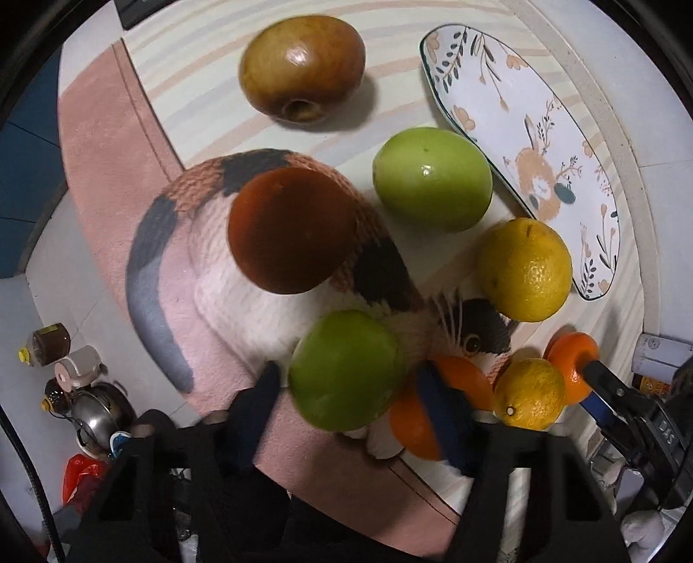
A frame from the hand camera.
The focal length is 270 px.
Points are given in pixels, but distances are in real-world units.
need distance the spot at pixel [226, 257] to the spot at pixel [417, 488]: about 22.7 cm
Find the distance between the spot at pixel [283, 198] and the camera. about 8.8 cm
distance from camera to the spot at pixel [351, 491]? about 16.5 cm
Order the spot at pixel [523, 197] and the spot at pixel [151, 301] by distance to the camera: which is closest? the spot at pixel [151, 301]
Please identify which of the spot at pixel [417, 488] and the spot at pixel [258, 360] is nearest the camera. the spot at pixel [258, 360]
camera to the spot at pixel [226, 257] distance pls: about 13.3 cm
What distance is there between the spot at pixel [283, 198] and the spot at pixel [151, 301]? about 10.8 cm
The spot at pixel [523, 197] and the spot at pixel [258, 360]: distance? about 20.9 cm
